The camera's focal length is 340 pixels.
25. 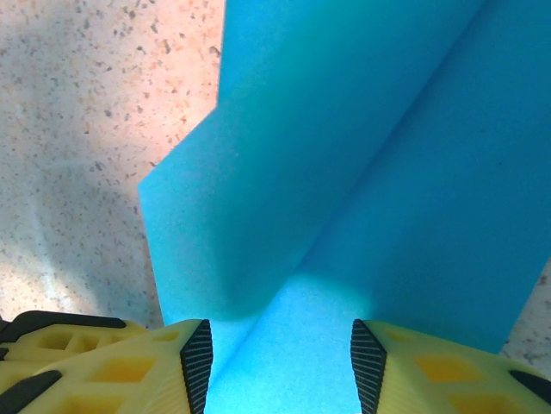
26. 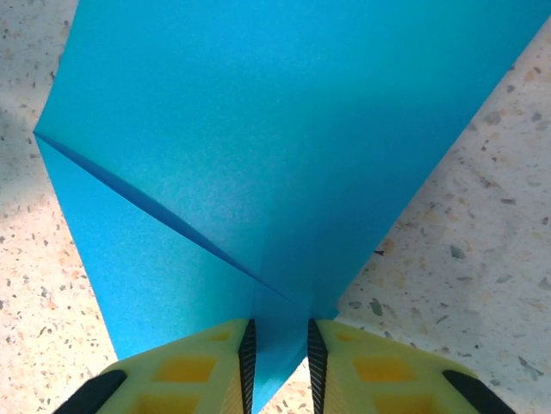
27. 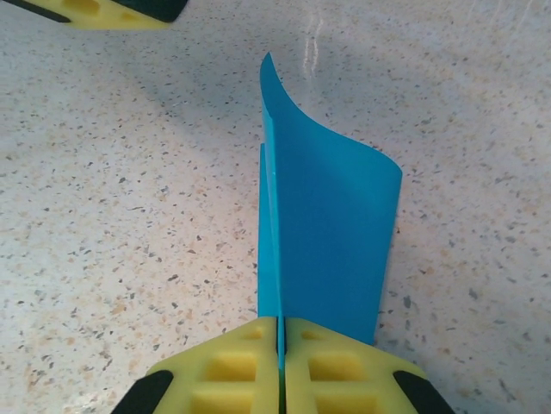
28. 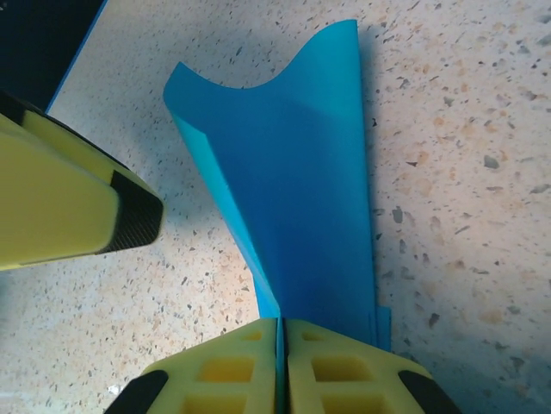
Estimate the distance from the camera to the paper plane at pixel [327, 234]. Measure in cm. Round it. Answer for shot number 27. Maybe 15 centimetres.
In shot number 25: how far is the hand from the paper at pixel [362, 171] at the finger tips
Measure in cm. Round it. roughly 5 centimetres
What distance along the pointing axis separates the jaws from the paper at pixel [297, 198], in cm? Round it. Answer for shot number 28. About 4 centimetres along the axis.
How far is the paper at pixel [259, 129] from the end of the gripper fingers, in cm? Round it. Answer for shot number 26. Looks like 6 centimetres.
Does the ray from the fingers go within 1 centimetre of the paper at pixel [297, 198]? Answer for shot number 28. no
